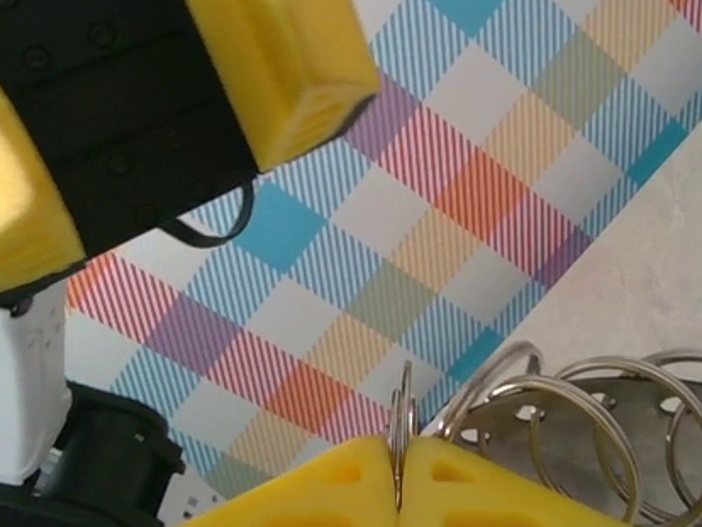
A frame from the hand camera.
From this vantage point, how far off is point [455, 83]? About 733 mm.
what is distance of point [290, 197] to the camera About 767 mm.
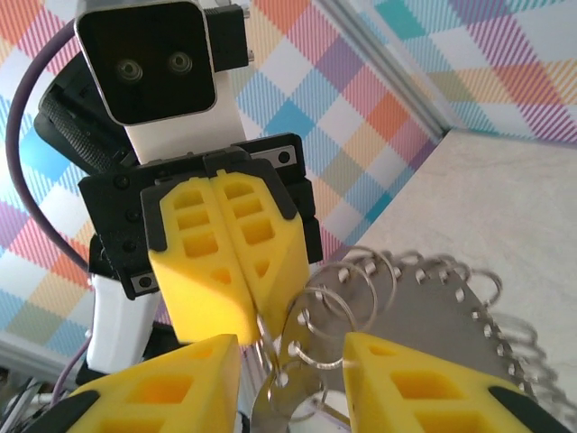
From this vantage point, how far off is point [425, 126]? About 886 mm.
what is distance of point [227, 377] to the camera About 80 mm.
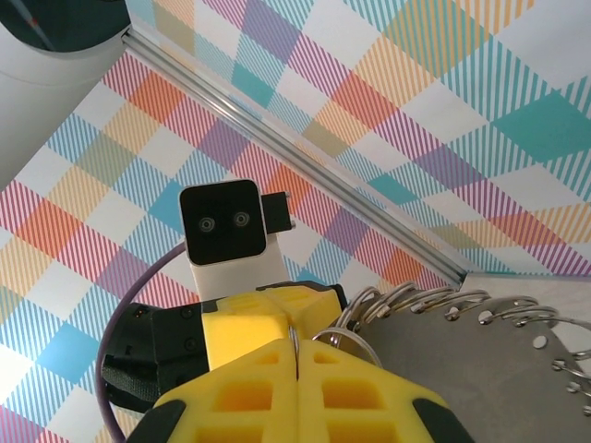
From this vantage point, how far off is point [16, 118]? About 2154 mm.
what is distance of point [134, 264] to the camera About 742 mm.
